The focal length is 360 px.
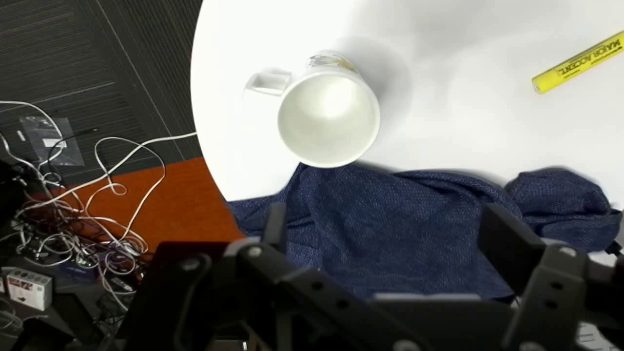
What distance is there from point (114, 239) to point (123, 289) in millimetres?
303

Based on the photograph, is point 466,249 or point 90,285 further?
point 90,285

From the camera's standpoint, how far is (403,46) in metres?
0.36

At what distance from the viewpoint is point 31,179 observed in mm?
1266

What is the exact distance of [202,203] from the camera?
1.32 meters

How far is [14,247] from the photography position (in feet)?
4.74

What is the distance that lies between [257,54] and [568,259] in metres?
0.33

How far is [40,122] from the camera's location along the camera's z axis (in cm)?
114.3

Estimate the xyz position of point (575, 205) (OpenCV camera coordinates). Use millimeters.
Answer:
(344, 39, 472)

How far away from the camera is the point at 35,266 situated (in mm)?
1510

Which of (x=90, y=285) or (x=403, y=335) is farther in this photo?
(x=90, y=285)

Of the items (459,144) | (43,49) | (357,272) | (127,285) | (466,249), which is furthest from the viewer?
(127,285)

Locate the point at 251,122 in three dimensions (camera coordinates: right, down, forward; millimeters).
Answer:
(-72, -62, 408)

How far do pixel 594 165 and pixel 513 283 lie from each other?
1.426 feet

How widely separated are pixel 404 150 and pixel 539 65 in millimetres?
165

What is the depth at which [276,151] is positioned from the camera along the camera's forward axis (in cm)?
43.1

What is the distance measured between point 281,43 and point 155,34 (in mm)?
797

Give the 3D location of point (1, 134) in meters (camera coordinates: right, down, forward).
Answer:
(-1.017, -0.135, 1.164)

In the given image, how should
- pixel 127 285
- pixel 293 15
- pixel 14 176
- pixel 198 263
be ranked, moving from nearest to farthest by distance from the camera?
pixel 198 263
pixel 293 15
pixel 14 176
pixel 127 285

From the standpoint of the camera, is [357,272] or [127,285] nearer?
[357,272]

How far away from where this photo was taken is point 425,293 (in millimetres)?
573

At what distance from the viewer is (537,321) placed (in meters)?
0.08

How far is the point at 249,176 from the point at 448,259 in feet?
0.97
